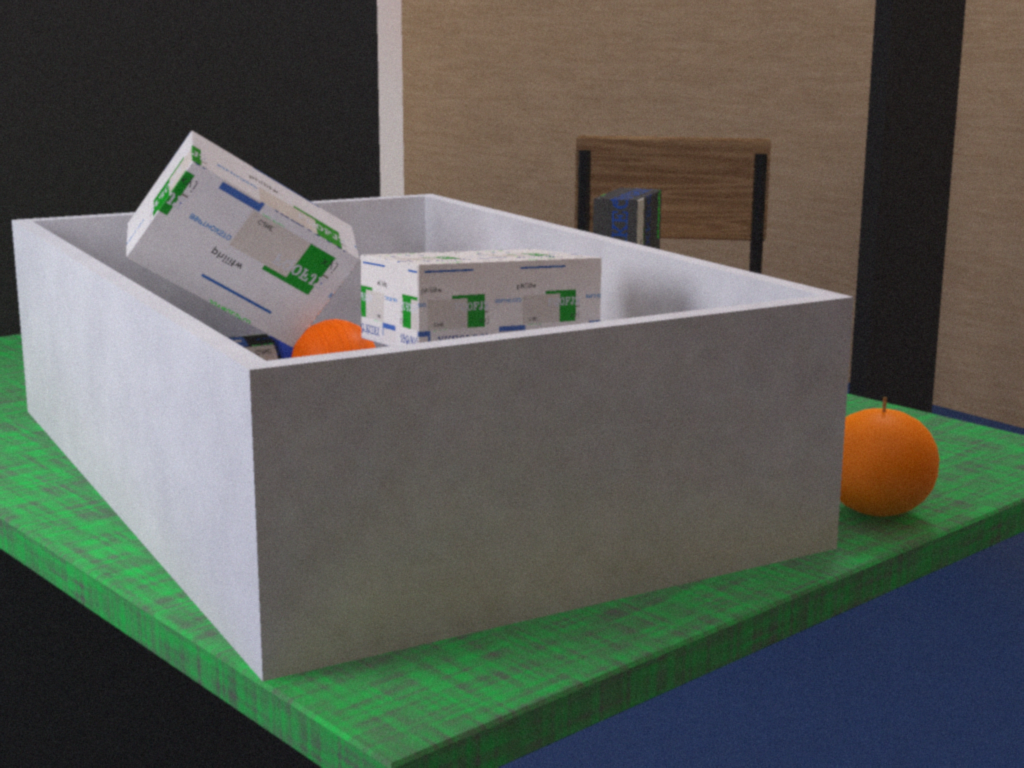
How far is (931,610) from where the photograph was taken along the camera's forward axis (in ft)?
8.948

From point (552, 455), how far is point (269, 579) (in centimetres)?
17.7

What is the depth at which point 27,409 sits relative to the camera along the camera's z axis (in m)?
1.261

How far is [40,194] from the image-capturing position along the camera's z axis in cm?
154.1

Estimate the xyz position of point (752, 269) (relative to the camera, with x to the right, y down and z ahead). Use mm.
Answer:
(526, -250, 3098)

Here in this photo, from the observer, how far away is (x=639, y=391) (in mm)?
831

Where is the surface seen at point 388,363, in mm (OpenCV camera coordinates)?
(-65, -11, 745)

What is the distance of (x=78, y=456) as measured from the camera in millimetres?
1090

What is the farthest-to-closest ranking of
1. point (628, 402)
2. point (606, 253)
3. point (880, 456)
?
point (606, 253), point (880, 456), point (628, 402)

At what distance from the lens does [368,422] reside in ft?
2.450

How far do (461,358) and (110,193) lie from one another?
952mm

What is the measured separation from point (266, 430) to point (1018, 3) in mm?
3534

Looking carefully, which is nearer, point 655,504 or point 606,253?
point 655,504

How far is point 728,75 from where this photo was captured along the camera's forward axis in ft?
15.237

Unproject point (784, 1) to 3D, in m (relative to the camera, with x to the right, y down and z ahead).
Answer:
(0.848, -1.190, 4.408)

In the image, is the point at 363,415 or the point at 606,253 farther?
the point at 606,253

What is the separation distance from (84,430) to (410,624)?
1.282 feet

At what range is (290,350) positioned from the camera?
4.153 ft

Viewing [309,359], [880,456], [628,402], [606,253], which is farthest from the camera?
[606,253]

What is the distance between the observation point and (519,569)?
2.680ft

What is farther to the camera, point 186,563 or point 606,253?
point 606,253

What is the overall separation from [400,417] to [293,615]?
119mm

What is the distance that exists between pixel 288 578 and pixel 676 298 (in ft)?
1.363
